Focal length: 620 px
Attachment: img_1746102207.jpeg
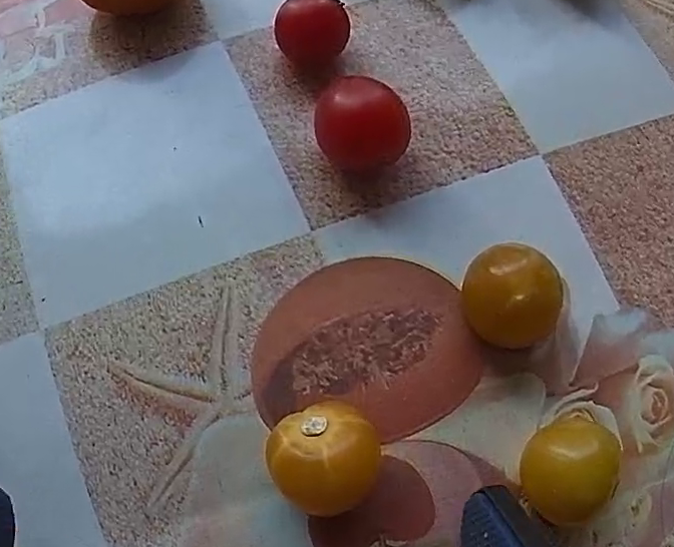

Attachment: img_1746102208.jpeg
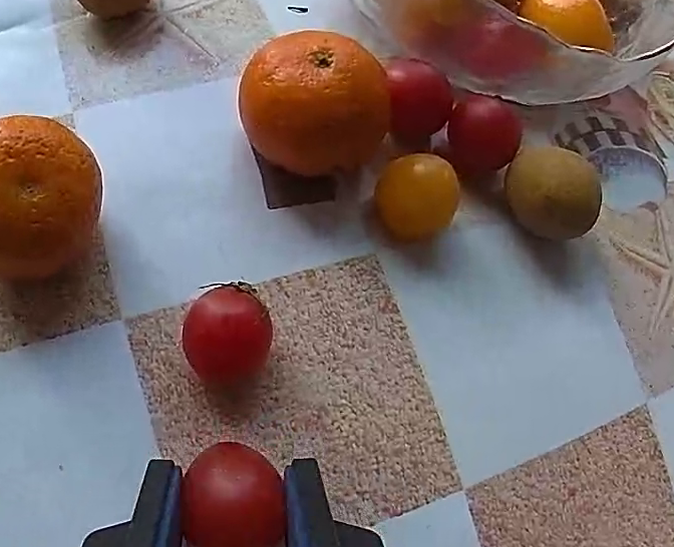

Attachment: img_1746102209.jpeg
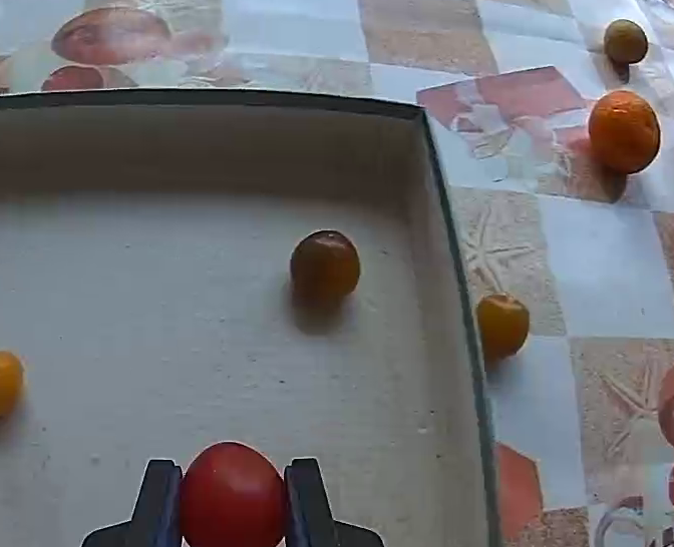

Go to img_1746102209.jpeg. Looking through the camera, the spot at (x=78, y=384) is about 17.7cm away.
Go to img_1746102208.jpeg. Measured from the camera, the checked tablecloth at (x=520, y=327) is 16.1cm away.
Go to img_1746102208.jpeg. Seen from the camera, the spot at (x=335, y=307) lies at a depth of 15.1cm.
